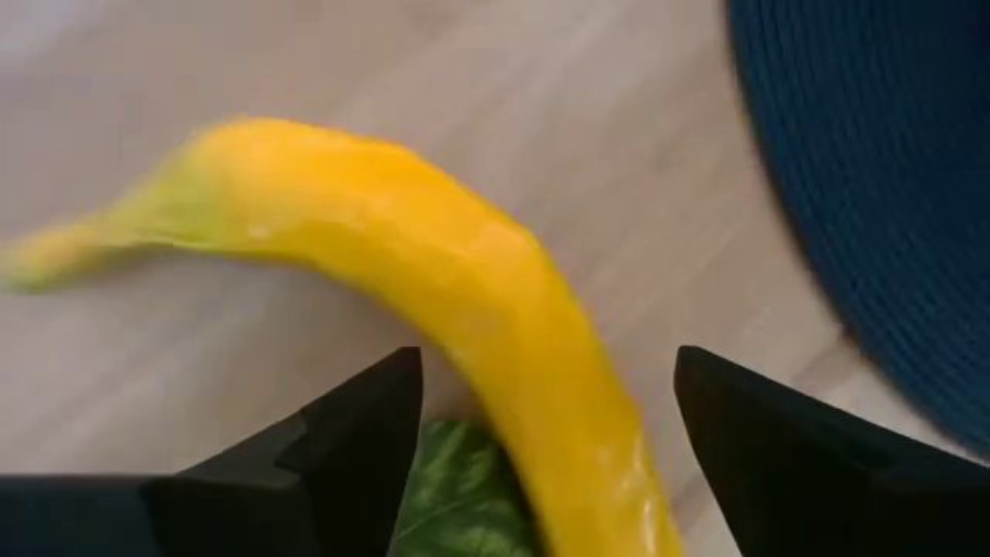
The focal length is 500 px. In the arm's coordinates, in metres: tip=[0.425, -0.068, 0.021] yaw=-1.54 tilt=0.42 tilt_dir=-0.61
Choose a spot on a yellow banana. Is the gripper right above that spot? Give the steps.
Yellow banana: at (463, 294)
Spot straight below the gripper: (545, 370)
Error right in the picture ≈ -0.019 m
Error up in the picture ≈ 0.018 m
Picture right, in the arm's axes = (cos(yaw), sin(yaw)) = (cos(-1.54), sin(-1.54)) = (0.031, -1.000)
Picture up, in the arm's axes = (-sin(yaw), cos(yaw)) = (1.000, 0.031)
Move = error right · picture right + error up · picture up = -0.019 · (0.031, -1.000) + 0.018 · (1.000, 0.031) = (0.017, 0.020) m
New position = tip + move = (0.425, -0.068) + (0.017, 0.020) = (0.442, -0.048) m
Length of the move = √(0.017² + 0.020²) = 0.026 m
Lined up (within 0.02 m)? 0.026 ≥ 0.02, so no
